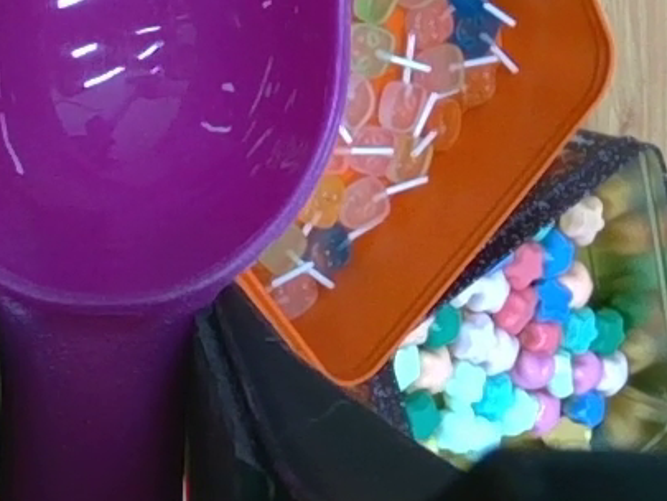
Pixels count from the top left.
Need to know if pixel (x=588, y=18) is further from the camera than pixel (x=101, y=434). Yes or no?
Yes.
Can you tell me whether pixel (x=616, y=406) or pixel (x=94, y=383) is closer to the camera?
Pixel (x=94, y=383).
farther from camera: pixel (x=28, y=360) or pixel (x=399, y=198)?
Pixel (x=399, y=198).
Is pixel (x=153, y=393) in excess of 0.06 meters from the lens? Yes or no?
Yes.
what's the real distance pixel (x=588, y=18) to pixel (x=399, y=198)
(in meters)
0.103 meters.
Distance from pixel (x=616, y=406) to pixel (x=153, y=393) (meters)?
0.527 meters.
